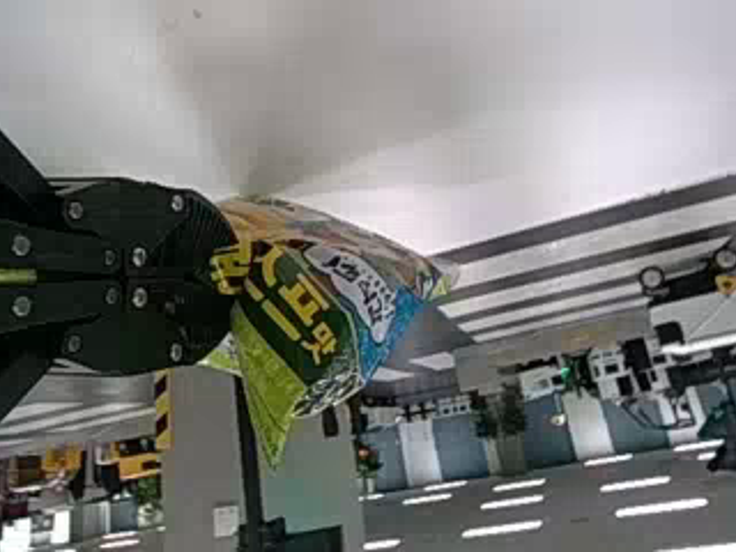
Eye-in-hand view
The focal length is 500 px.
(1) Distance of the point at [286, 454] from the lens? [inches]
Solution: 90 inches
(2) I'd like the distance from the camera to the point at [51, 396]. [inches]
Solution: 200 inches
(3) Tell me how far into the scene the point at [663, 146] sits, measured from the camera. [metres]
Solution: 0.40 metres
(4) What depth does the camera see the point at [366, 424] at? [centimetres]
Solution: 1051 centimetres
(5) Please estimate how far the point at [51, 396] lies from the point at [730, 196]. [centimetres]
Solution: 592 centimetres
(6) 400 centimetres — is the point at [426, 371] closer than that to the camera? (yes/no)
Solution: No
